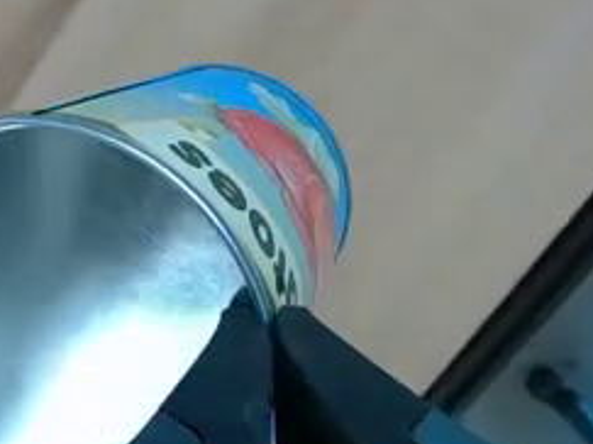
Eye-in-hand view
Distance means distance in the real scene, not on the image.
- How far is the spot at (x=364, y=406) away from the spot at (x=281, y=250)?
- 1.7 inches or so.
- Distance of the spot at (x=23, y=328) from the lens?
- Somewhere near 5.0 inches.
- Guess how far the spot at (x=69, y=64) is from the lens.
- I'd estimate 10.6 inches.
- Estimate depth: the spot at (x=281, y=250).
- The camera is 4.6 inches from the spot at (x=281, y=250).
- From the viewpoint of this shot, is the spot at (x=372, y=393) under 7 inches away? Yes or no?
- Yes
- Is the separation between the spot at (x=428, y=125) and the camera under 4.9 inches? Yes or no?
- No
